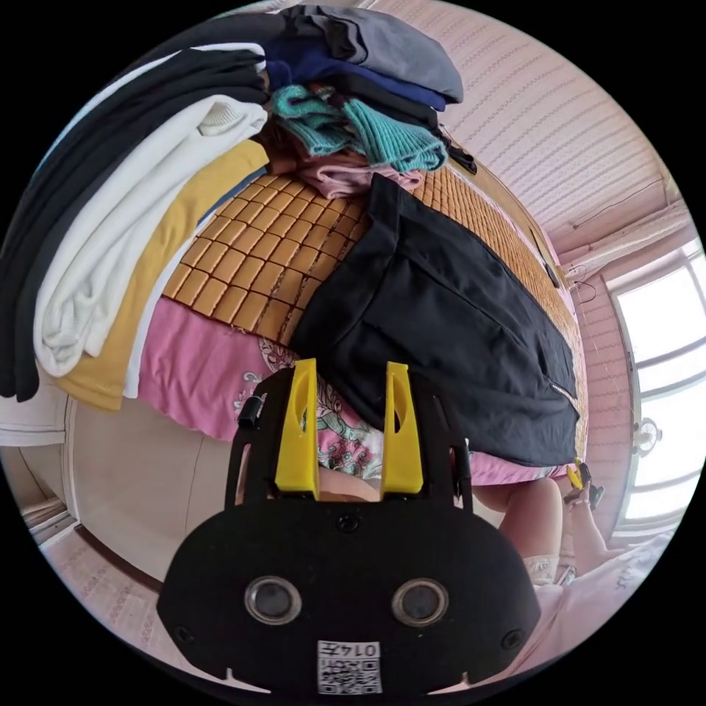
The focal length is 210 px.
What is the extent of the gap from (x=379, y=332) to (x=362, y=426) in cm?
10.4

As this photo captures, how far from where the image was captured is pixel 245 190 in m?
0.216

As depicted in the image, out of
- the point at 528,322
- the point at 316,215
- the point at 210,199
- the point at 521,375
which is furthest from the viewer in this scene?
the point at 528,322

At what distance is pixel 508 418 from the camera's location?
28.9cm

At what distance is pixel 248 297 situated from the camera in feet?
0.640

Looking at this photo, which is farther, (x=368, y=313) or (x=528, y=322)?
(x=528, y=322)

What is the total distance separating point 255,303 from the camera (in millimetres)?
196

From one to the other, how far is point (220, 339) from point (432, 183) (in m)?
0.633

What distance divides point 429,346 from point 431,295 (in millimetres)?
72

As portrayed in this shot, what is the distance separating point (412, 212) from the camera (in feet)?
0.949

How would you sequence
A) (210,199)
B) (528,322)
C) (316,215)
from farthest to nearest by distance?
1. (528,322)
2. (316,215)
3. (210,199)

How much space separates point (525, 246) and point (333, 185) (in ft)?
3.227

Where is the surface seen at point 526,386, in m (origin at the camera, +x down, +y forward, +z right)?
(0.050, 0.319, 0.329)

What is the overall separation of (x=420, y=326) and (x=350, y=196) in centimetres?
24.6

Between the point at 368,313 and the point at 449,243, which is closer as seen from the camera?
the point at 368,313

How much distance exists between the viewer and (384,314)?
0.751ft

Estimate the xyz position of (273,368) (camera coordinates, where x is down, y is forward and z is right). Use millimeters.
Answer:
(8, 195, -81)

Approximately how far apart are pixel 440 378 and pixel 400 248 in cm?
18.2

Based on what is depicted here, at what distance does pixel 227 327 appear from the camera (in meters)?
0.185

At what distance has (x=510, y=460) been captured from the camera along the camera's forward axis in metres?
0.304

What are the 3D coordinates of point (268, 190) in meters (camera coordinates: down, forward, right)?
(-0.252, 0.229, -0.130)

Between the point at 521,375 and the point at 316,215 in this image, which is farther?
the point at 521,375

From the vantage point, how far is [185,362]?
16.5 cm
